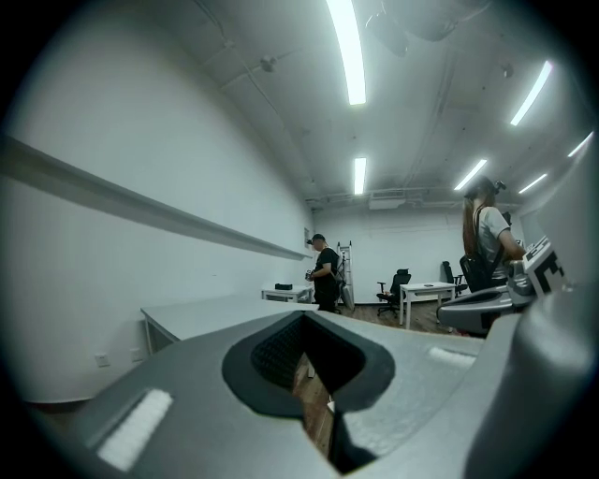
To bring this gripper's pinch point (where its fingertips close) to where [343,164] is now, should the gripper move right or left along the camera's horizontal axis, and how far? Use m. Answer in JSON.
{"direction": "right", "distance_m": 0.932}

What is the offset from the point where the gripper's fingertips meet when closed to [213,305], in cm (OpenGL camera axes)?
(-70.8, -46.9, -88.6)

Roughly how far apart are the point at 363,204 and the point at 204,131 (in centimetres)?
410.4

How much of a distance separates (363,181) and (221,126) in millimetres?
2463

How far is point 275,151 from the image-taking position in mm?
2208

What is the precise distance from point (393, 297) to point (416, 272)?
1.345 meters

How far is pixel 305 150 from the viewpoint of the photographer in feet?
7.787

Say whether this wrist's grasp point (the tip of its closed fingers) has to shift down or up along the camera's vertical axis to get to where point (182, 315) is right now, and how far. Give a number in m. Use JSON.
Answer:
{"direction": "down", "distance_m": 0.401}

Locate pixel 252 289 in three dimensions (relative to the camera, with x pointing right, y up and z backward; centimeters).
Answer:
(-62.7, -63.6, -176.8)

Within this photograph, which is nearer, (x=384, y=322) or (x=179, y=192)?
(x=179, y=192)

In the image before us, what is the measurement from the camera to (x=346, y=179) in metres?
3.180

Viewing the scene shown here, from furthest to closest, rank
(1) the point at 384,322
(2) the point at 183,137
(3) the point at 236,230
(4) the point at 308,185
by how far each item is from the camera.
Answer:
(4) the point at 308,185, (1) the point at 384,322, (3) the point at 236,230, (2) the point at 183,137

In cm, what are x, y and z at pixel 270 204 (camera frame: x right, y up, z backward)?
(-44.7, 58.5, -214.2)

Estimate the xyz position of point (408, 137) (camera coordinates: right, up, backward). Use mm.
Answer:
(1958, 1887, -1811)

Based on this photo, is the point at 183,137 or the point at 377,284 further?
the point at 377,284

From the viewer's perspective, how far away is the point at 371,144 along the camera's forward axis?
2.140 metres

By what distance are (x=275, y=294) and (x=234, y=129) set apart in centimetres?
222.0

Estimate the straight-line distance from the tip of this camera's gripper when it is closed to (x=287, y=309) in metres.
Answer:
1.085

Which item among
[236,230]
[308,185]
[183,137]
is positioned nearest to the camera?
[183,137]

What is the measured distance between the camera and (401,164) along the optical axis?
2.491m

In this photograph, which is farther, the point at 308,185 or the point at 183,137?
the point at 308,185

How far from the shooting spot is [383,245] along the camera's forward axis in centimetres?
358.5

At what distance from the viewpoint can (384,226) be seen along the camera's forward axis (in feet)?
12.019

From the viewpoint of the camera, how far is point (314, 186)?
297.8 cm

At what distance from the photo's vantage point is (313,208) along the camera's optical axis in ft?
14.060

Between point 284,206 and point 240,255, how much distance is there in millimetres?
1320

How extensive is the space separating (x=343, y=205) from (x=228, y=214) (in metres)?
3.531
